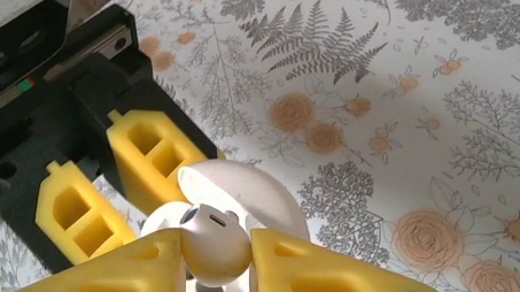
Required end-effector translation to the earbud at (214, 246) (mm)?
Left: 1 mm, up: 6 mm and back: 5 mm.
